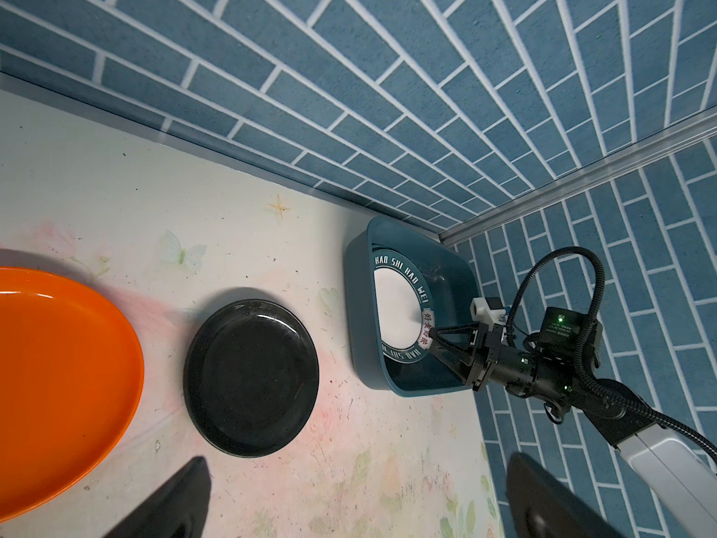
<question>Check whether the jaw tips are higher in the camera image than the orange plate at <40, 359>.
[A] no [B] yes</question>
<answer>A</answer>
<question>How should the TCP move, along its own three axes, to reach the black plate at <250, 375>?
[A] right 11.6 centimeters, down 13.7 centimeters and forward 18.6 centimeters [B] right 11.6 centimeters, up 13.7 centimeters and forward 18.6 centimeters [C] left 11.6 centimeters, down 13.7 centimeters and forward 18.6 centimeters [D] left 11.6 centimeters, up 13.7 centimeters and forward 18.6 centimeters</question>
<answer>C</answer>
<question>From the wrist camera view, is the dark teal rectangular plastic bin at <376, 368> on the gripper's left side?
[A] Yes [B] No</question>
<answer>B</answer>
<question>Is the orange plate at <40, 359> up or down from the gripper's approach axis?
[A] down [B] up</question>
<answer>A</answer>
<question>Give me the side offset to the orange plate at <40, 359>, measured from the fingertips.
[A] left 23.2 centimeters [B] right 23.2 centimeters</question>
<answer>A</answer>
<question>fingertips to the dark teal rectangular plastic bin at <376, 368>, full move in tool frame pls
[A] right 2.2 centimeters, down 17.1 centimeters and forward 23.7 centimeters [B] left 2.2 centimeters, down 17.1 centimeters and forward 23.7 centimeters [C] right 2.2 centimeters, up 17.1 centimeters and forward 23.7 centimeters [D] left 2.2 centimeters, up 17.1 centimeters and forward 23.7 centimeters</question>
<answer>A</answer>
